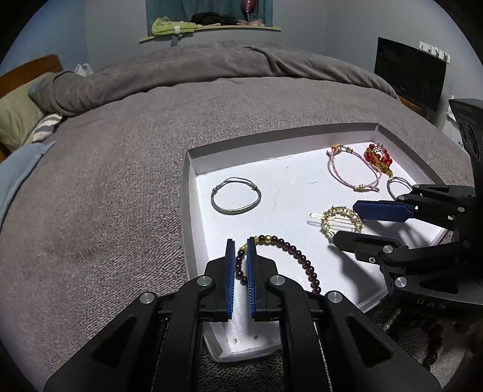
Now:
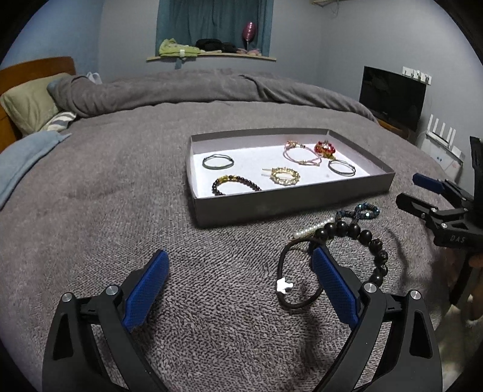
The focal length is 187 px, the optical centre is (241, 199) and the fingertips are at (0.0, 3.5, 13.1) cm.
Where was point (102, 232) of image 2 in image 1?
[86, 339]
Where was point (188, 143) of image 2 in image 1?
[186, 159]
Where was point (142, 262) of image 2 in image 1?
out of view
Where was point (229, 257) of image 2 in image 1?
out of view
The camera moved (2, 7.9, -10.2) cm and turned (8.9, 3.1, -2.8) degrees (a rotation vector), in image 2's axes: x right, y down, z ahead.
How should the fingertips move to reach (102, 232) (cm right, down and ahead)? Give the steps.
In image 1: (86, 339)
Lens distortion: too large to triangulate
Estimated depth ≈ 14.5 cm
Right of the camera ≈ -13.7 cm
Down from the camera ≈ 3.3 cm
Offset = (right, down, depth) − fingertips = (-13.7, 3.3, 14.5) − (0.0, 3.5, 13.1) = (-13.7, -0.2, 1.4) cm
Would the fingertips close on that exact spot? no
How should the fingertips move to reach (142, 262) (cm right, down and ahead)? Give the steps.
In image 1: out of view, so can't triangulate
Estimated depth ≈ 12.2 cm
Right of the camera ≈ -7.6 cm
Down from the camera ≈ 4.8 cm
Offset = (right, down, depth) − fingertips = (-7.6, 4.8, 12.2) − (0.0, 3.5, 13.1) = (-7.6, 1.3, -0.9) cm
Would the fingertips close on that exact spot? no
